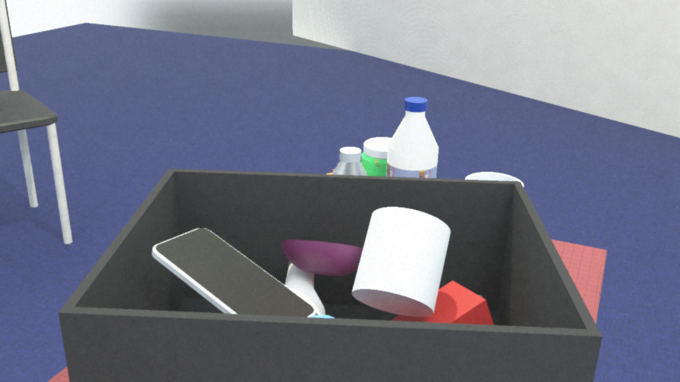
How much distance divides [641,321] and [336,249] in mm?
1626

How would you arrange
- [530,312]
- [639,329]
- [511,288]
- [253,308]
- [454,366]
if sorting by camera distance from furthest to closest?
[639,329] > [511,288] > [530,312] > [253,308] > [454,366]

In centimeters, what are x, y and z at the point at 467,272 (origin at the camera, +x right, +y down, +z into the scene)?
(15.1, 9.6, 81.2)

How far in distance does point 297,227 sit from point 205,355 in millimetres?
296

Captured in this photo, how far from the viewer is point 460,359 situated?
1.675 ft

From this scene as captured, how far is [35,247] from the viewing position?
7.705 feet

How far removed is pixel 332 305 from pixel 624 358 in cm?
130.7

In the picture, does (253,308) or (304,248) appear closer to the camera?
(253,308)

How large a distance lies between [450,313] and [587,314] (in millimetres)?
168

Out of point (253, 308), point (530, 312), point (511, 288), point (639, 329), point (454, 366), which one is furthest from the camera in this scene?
point (639, 329)

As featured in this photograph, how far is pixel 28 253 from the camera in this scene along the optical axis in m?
2.308

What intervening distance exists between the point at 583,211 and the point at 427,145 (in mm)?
2009

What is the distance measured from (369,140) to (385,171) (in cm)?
6.0

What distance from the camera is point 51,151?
2.247 m

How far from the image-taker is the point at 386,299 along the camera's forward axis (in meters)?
0.651

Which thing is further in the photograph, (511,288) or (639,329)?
(639,329)

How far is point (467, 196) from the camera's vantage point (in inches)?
30.48

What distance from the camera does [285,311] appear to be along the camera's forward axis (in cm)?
60.8

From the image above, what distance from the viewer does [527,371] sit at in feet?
1.680

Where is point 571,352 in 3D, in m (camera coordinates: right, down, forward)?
(0.170, 0.119, 0.504)

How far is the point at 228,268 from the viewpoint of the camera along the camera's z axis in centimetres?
63.3

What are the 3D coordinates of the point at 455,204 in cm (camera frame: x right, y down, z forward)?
(13.1, 1.5, 77.8)

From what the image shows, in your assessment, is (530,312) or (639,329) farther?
(639,329)
